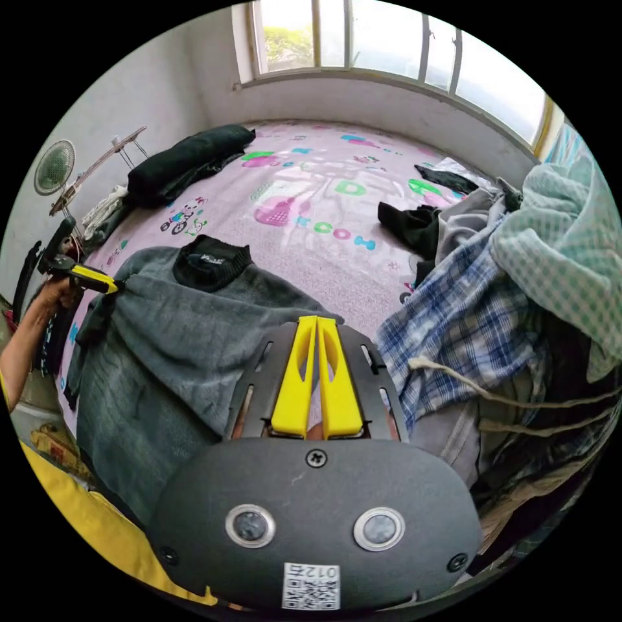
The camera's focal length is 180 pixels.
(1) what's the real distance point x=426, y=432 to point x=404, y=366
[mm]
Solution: Around 111 mm, point to point.
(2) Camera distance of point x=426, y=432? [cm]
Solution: 20 cm.
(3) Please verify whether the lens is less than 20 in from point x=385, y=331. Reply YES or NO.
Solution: YES
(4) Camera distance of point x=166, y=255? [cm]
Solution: Approximately 38 cm.
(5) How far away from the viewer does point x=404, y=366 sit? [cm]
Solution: The camera is 22 cm from point x=404, y=366.
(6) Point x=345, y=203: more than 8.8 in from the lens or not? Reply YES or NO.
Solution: YES
